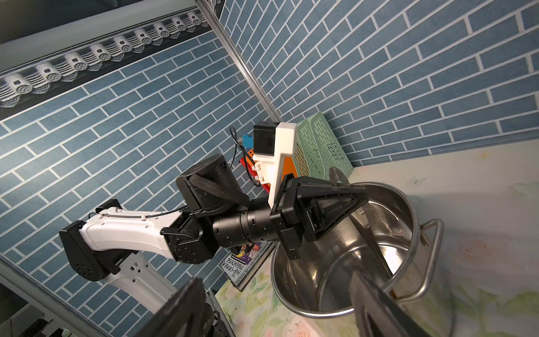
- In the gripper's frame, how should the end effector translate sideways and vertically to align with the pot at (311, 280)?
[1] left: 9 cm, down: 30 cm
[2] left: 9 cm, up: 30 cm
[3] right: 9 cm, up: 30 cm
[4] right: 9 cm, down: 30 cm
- [4] right: 9 cm, down: 30 cm
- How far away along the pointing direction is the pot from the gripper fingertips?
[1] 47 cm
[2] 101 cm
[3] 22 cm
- [3] 22 cm
